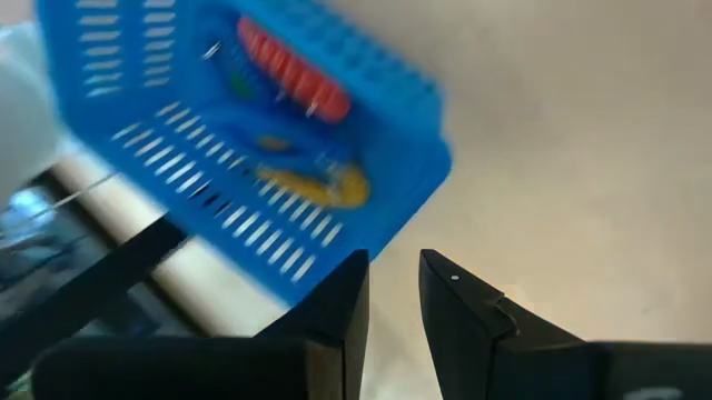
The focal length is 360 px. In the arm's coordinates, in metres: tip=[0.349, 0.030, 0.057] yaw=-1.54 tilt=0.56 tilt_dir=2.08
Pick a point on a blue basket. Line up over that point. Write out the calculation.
Blue basket: pixel (139, 87)
Spot straight below the gripper: (454, 176)
Error right in the picture ≈ -0.154 m
Error up in the picture ≈ 0.026 m
Picture right, in the arm's axes = (cos(yaw), sin(yaw)) = (cos(-1.54), sin(-1.54)) = (0.031, -1.000)
Picture up, in the arm's axes = (-sin(yaw), cos(yaw)) = (1.000, 0.031)
Move = error right × picture right + error up × picture up = -0.154 × (0.031, -1.000) + 0.026 × (1.000, 0.031) = (0.021, 0.155) m
Target = tip + move = (0.349, 0.030) + (0.021, 0.155) = (0.370, 0.185) m
Distance to move = √(0.021² + 0.155²) = 0.156 m
Lined up before the move (within 0.02 m)? 0.156 ≥ 0.02, so no
